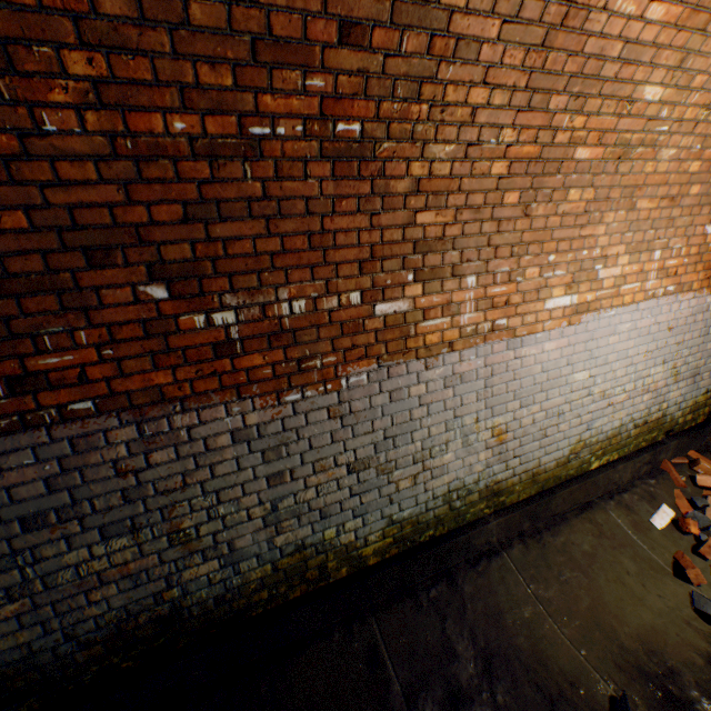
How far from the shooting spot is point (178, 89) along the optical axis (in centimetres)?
151

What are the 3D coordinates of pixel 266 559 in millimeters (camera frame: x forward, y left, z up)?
(2439, 614, -1399)

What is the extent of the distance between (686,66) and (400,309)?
8.26ft

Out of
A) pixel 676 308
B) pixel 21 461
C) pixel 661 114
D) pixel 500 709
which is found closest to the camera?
pixel 21 461

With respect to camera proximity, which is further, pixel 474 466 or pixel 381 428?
pixel 474 466

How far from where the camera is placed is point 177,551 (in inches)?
86.5

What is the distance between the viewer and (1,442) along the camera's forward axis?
5.76ft

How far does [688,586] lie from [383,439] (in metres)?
2.82

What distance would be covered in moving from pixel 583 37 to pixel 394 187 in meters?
1.31

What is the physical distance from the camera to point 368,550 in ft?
9.06

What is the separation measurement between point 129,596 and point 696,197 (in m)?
5.52

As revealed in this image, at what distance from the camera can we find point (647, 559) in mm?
3104

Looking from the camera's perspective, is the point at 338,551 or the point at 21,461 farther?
the point at 338,551

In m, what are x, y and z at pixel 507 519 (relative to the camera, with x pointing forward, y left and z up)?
(3.15, -1.34, -1.45)

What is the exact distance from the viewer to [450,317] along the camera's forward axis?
2.62 m

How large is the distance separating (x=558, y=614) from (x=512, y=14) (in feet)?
12.8

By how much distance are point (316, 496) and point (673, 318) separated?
4051 mm

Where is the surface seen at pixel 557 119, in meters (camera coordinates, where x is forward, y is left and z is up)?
(2.30, -1.30, 1.53)

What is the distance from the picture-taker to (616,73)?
224cm

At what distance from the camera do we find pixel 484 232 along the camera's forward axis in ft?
8.30

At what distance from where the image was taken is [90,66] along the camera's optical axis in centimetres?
137

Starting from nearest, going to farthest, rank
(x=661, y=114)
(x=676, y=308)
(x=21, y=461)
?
(x=21, y=461), (x=661, y=114), (x=676, y=308)

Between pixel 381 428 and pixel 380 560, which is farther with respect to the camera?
pixel 380 560
